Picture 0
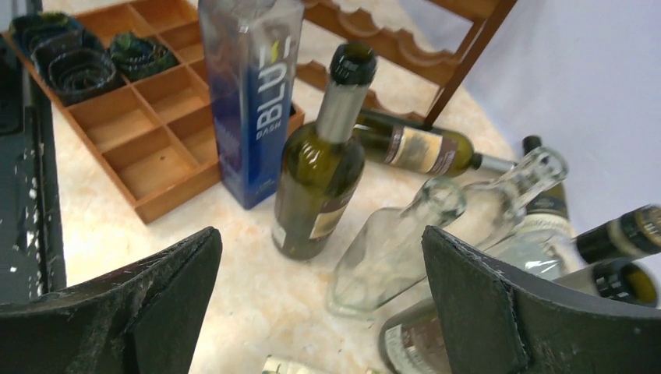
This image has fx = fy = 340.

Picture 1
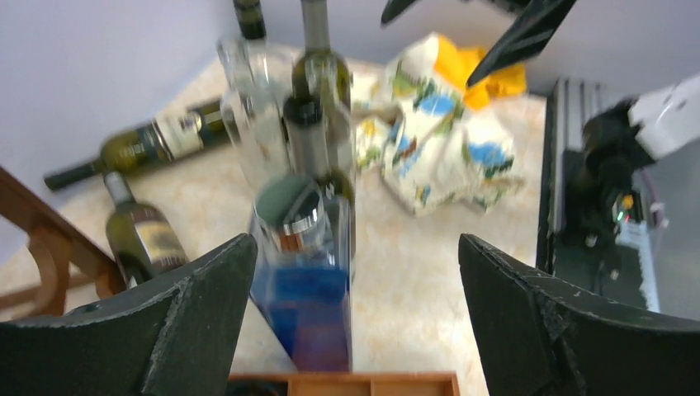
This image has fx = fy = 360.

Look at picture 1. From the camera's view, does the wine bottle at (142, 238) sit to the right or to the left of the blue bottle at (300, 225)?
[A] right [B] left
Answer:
B
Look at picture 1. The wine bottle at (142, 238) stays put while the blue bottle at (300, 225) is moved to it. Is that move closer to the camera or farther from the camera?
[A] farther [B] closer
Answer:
A
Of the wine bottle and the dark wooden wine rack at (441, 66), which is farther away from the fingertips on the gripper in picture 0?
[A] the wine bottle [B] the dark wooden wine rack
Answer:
B
